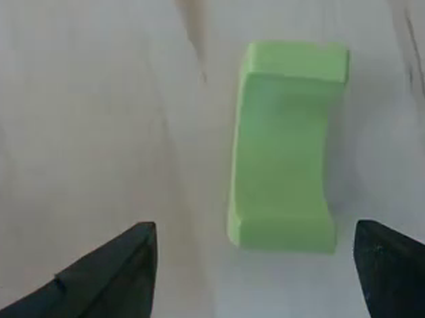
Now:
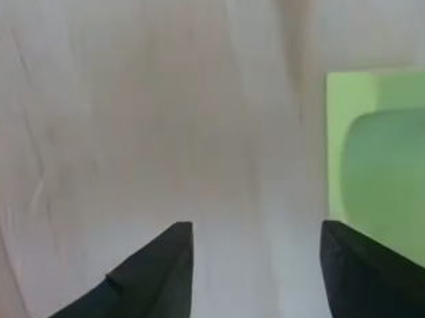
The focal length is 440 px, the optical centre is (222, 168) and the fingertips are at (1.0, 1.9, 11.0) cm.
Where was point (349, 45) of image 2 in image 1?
[243, 27]
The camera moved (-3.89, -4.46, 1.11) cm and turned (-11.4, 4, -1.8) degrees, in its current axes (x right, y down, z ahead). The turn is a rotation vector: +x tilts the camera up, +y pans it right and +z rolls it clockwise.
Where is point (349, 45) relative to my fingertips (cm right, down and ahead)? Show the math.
Match in image 1: (243, 27)
Lens distortion: small
With the camera's turn undone = (243, 27) rotated by (11.4, -4, 1.8) degrees = (219, -77)
Parallax in x = 219 − 349 = -130 px
Pixels from centre = 219 − 222 = -3 px
Depth = (focal length × move right − pixels from centre × move ahead) ÷ parallax = (440 × (-3.89) − (-3) × 1.11) ÷ (-130) = (-1711.6 − (-3.33)) ÷ (-130) = -1708.27 ÷ (-130) = 13.1 cm
Right of the camera = (x − centre x) × depth ÷ focal length = (349 − 222) × 13.1 ÷ 440 = 3.8 cm
Down from the camera = (y − centre y) × depth ÷ focal length = (45 − 168) × 13.1 ÷ 440 = -3.7 cm
Offset = (right, down, depth) − fingertips = (3.8, -3.7, 13.1) − (1.0, 1.9, 11.0) = (2.8, -5.6, 2.1) cm
Would closing now pinch that exact spot? no
